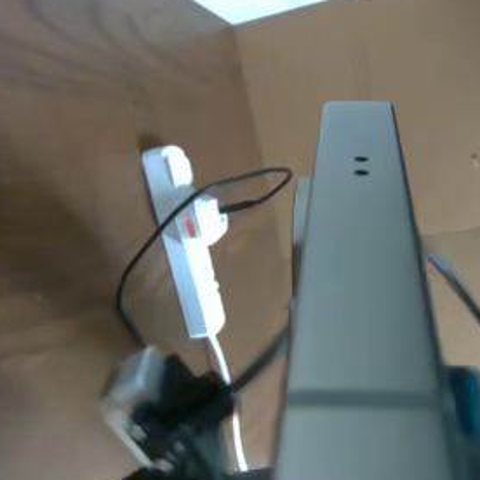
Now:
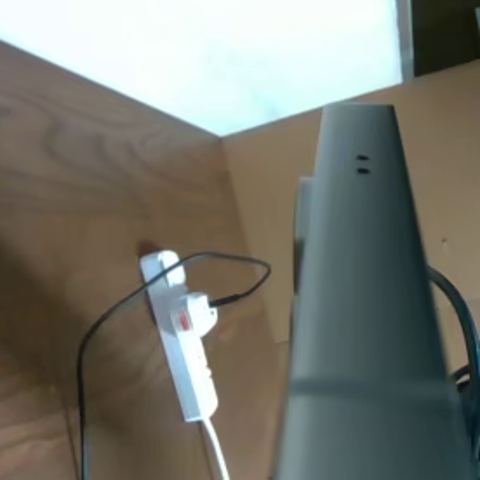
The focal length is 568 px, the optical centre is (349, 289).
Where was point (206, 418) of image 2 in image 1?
[212, 335]
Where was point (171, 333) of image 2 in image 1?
[176, 239]
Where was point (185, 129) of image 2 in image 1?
[193, 9]
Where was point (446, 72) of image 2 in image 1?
out of view
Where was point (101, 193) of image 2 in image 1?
[97, 72]
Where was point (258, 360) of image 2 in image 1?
[266, 276]
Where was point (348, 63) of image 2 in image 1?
out of view
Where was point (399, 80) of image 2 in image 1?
out of view
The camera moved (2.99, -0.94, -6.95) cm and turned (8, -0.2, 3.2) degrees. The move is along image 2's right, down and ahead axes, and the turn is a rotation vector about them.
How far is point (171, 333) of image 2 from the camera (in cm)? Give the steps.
Same point in image 1: (176, 239)
Lens distortion: small
With the camera's turn undone = (176, 239) rotated by (-8, 0.2, -3.2) degrees = (178, 328)
Parallax in x = 178 - 171 = 7 px, too small to triangulate
Estimated depth ≈ 66.2 cm
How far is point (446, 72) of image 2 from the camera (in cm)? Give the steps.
Same point in image 1: out of view, so can't triangulate
Estimated depth ≈ 97.9 cm
